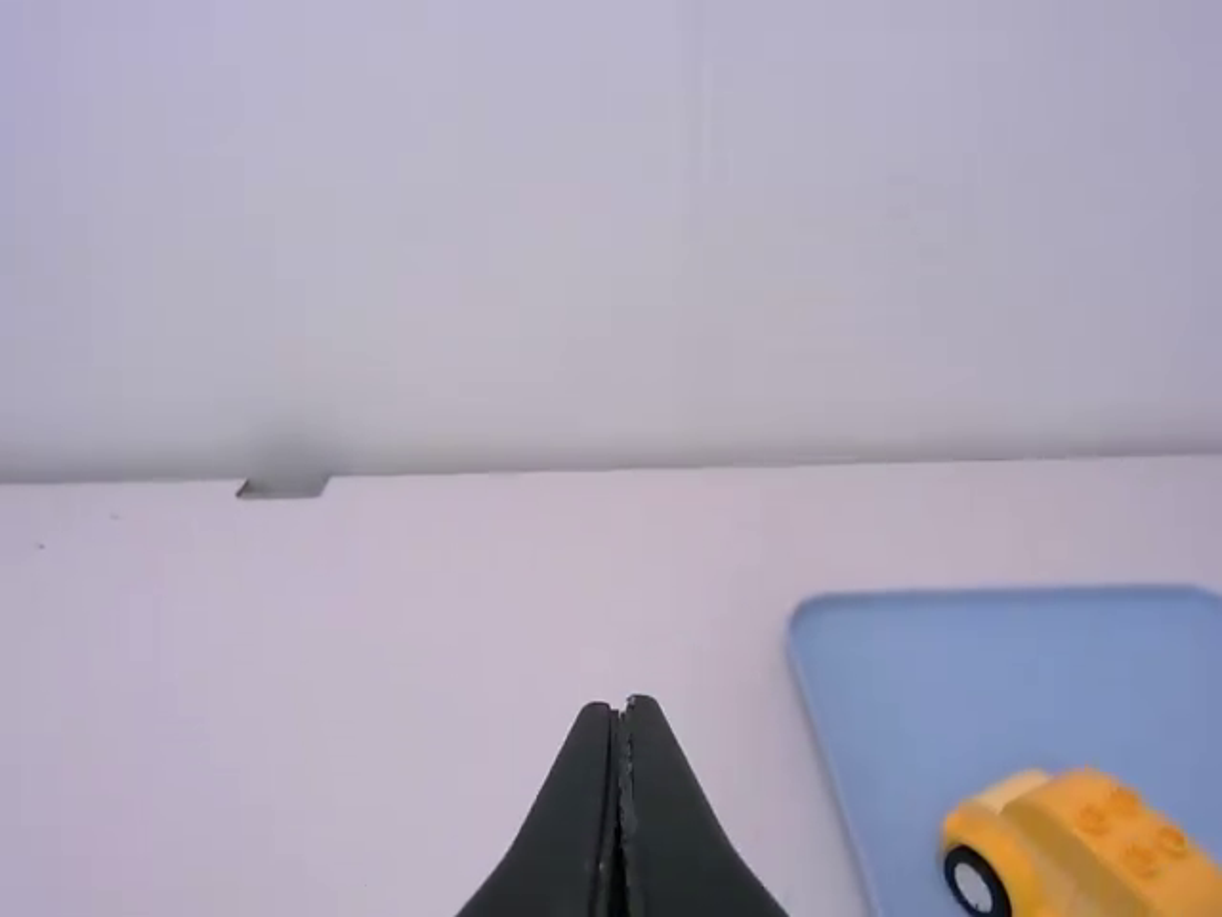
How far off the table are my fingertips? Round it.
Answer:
0.21 metres.
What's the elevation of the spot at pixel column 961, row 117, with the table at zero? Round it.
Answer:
0.25 metres.
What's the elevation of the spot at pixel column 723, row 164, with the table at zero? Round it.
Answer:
0.22 metres.
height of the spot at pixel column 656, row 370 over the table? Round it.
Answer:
0.07 metres.
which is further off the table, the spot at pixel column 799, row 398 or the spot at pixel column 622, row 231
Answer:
The spot at pixel column 622, row 231.
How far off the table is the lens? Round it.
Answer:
0.29 metres.
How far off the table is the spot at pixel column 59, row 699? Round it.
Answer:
0.00 metres.
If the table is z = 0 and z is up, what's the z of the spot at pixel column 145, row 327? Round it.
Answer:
0.12 metres.
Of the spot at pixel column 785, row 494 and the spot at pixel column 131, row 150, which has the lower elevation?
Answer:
The spot at pixel column 785, row 494.
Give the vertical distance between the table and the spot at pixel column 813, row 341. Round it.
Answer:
0.09 metres.
